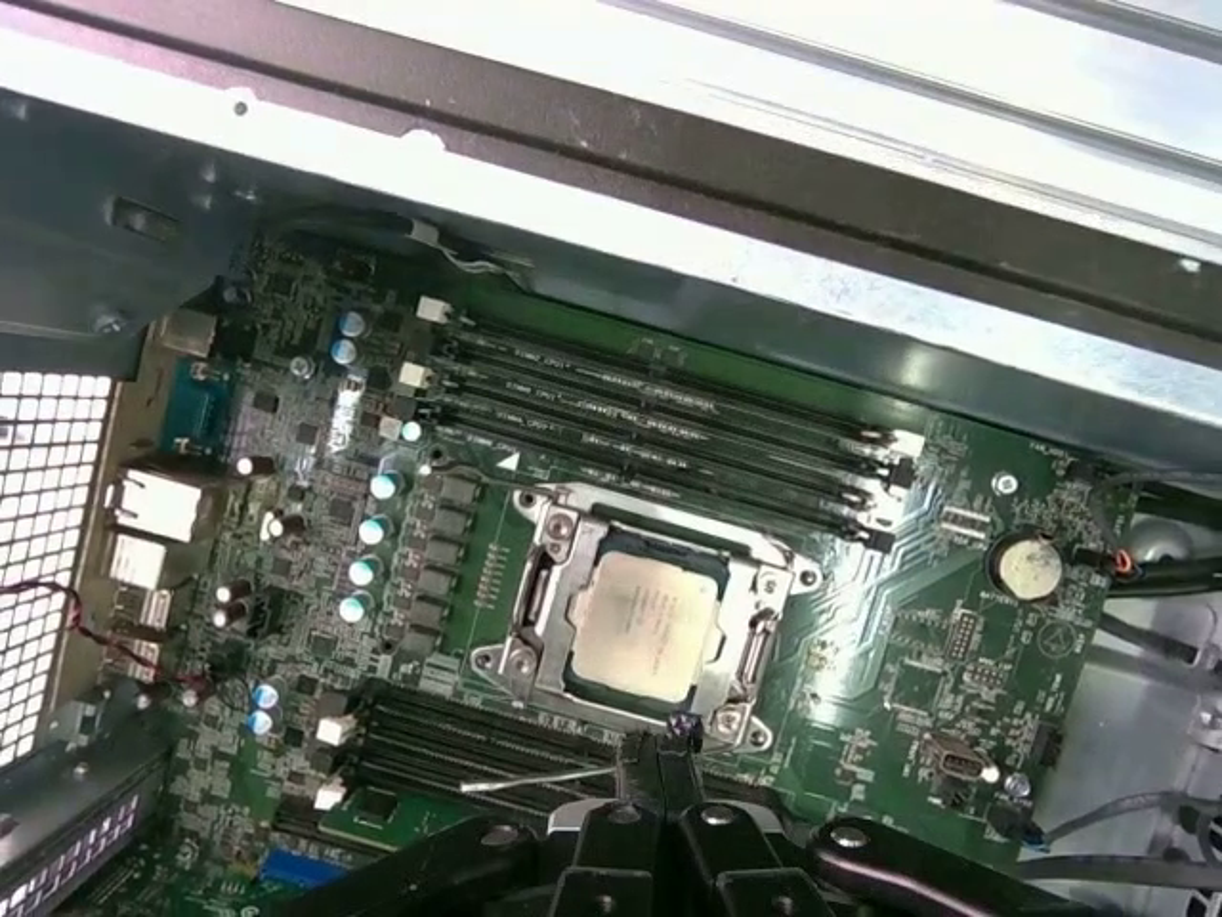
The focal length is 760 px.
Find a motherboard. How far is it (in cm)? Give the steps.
Location: (524, 526)
Edges: (188, 571), (1088, 646)
Size in pixels = sqrt((1088 - 188)**2 + (646 - 571)**2) = 903 px
True size ~ 29.6 cm
Distance = focal length * true size / size in pixels = 760 * 29.6 / 903 = 24.9 cm
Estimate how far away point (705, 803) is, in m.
0.11
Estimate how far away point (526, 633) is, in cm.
24.6
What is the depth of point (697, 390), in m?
0.24
